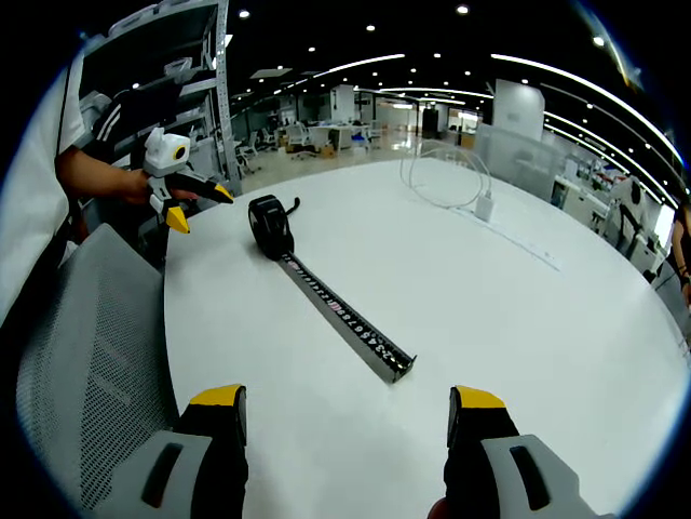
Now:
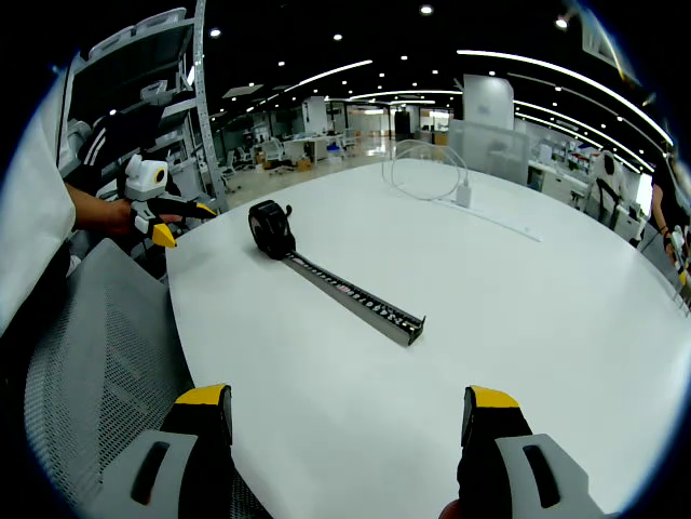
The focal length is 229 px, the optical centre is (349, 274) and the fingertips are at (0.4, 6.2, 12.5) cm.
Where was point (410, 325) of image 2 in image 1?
[398, 362]
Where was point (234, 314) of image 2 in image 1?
[220, 317]
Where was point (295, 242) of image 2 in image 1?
[293, 243]
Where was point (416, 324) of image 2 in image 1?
[404, 362]
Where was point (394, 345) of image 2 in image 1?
[378, 380]
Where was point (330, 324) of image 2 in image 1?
[314, 345]
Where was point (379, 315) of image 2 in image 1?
[366, 344]
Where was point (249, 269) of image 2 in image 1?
[244, 267]
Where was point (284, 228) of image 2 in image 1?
[283, 228]
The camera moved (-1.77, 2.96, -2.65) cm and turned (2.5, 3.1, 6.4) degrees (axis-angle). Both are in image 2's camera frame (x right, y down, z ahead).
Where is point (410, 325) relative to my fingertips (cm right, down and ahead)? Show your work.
Match in image 1: (398, 362)
Lens distortion: small
With the camera's turn undone = (398, 362) rotated by (-2.5, -3.1, -6.4) degrees = (396, 367)
Shift in y = 367 − 325 = 42 px
Pixels from centre = 367 − 274 = 93 px
Depth = (focal length × move down − pixels from centre × move ahead) ÷ shift = (229 × 2.96 − 93 × (-2.65)) ÷ 42 = (677.84 − (-246.45)) ÷ 42 = 924.29 ÷ 42 = 22.0 cm
Right of the camera ≈ 6.1 cm
Down from the camera ≈ 5.2 cm
Offset = (right, down, depth) − fingertips = (6.1, 5.2, 22.0) − (0.4, 6.2, 12.5) = (5.7, -1.0, 9.5) cm
Would closing now pinch that exact spot? no
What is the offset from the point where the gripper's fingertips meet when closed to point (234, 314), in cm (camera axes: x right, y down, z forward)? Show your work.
Match in image 1: (220, 317)
Lens distortion: too large to triangulate
Depth ≈ 25.5 cm
Right of the camera ≈ -14.2 cm
Down from the camera ≈ 4.9 cm
Offset = (right, down, depth) − fingertips = (-14.2, 4.9, 25.5) − (0.4, 6.2, 12.5) = (-14.6, -1.3, 13.0) cm
Would closing now pinch that exact spot? no
